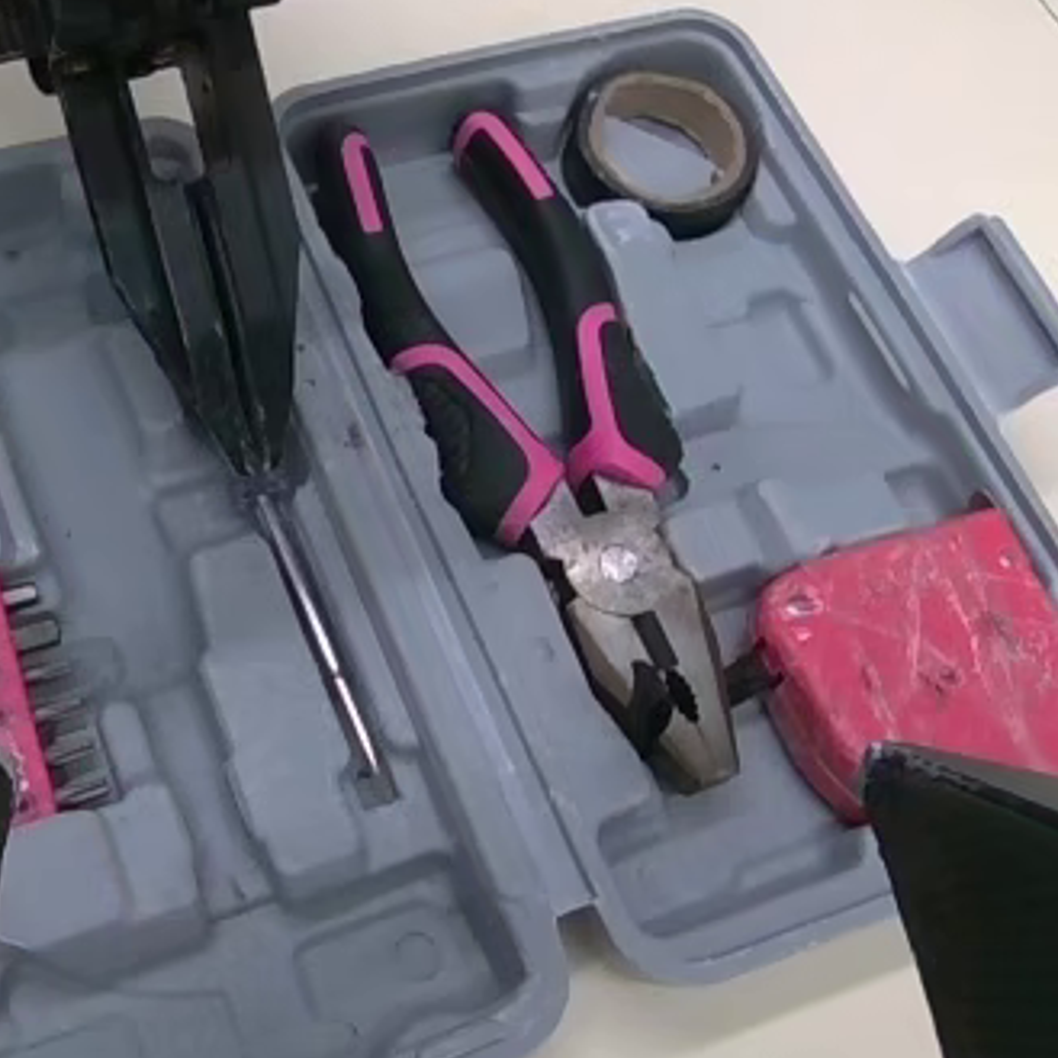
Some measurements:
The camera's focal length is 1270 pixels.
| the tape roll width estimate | 1.6 inches |
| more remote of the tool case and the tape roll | the tape roll |
